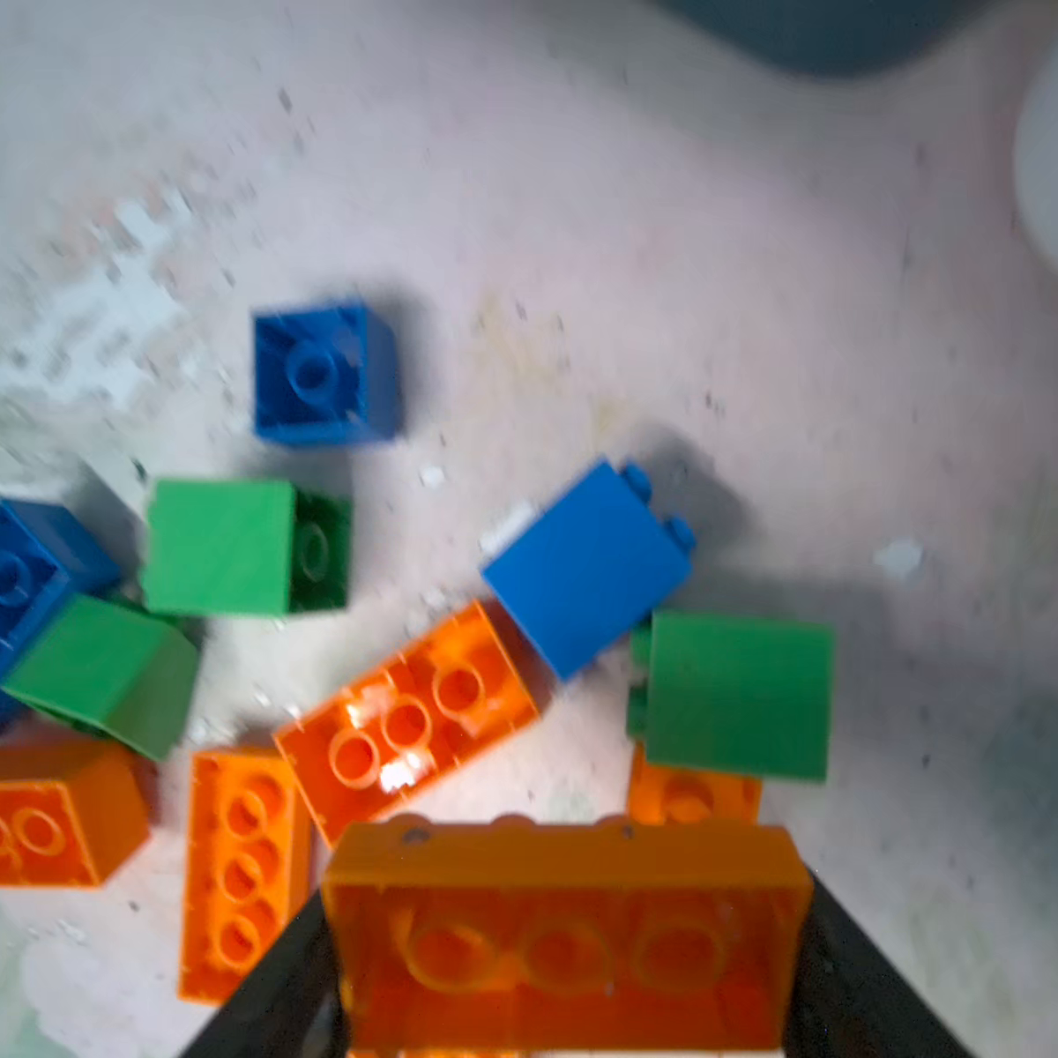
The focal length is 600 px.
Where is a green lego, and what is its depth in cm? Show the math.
Location: (733, 703)
Opposite edges: (641, 686), (829, 704)
Apparent size = sqrt((829 - 641)**2 + (704 - 686)**2) = 189 px
Actual size ~ 4.0 cm
Distance from the camera = focal length * actual size / apparent size = 600 * 4.0 / 189 = 12.7 cm
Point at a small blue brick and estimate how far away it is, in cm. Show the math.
Location: (328, 391)
Opposite edges: (255, 379), (397, 370)
Apparent size = sqrt((397 - 255)**2 + (379 - 370)**2) = 142 px
Actual size ~ 3.7 cm
Distance from the camera = focal length * actual size / apparent size = 600 * 3.7 / 142 = 15.6 cm
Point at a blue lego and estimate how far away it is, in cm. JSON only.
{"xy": [28, 560], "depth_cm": 17.1}
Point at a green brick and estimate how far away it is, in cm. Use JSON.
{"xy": [246, 541], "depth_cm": 14.8}
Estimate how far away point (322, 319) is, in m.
0.157
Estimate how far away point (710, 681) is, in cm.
13.2
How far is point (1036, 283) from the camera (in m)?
0.153
